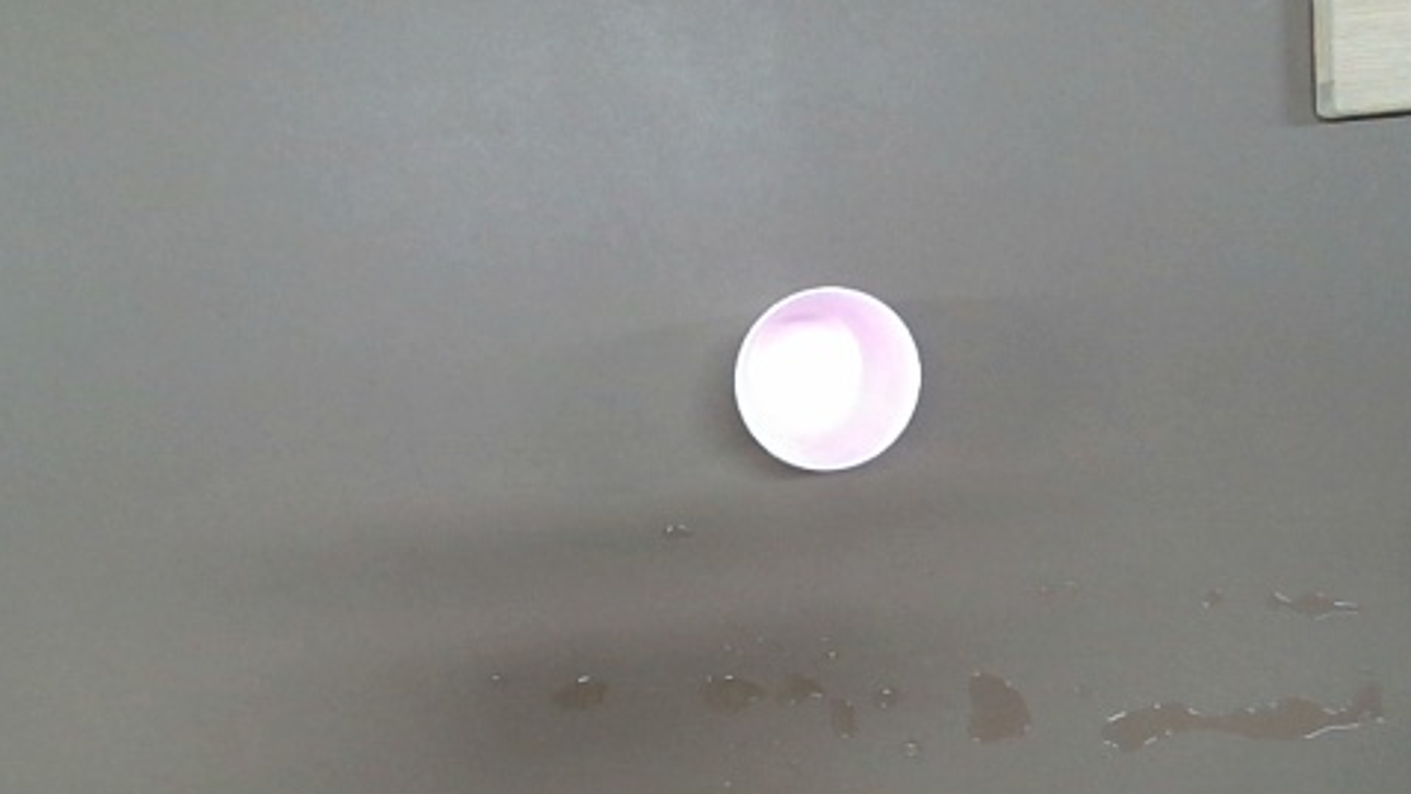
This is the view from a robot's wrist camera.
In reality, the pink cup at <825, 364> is 3.3 inches wide.
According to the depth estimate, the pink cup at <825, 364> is 21.6 inches from the camera.
